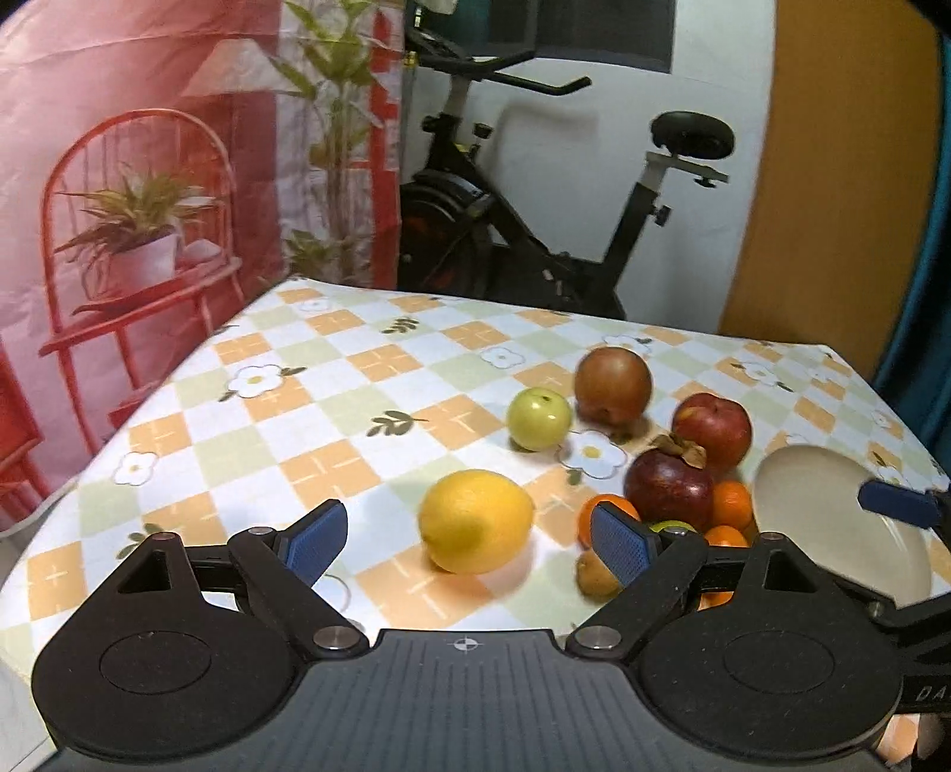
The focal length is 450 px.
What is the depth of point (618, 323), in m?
0.527
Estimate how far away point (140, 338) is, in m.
0.651
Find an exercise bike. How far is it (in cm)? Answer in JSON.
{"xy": [450, 205], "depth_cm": 112.5}
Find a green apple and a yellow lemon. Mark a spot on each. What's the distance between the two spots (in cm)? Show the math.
Green apple: pixel (539, 414), depth ≈ 29.9 cm
Yellow lemon: pixel (476, 518), depth ≈ 20.6 cm
Gap across the image ≈ 6.5 cm
Depth gap = 29.9 − 20.6 = 9.3 cm
Straight-line distance = √(gap across the image² + depth gap²) = √(6.5² + 9.3²) = 11.3 cm
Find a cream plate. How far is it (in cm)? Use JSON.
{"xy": [803, 486], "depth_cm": 28.1}
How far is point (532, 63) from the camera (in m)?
1.063
